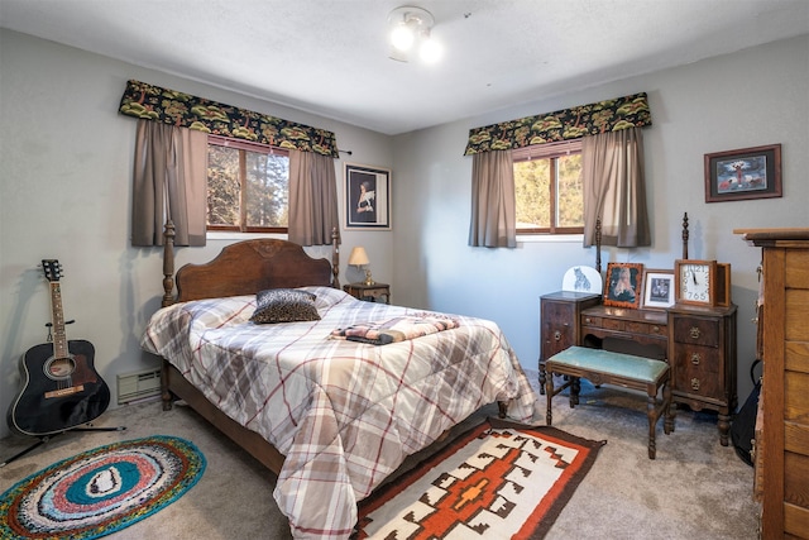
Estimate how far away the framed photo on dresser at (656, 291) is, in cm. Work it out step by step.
Endpoints: (658, 270), (658, 308)
Physical span ≈ 29.3 cm
Span in the image = 308 - 270 = 38 px
Focal length ≈ 400 px
Distance from the camera = focal length × physical span / span in the image = 400 × 29.3 / 38 = 308.4 cm
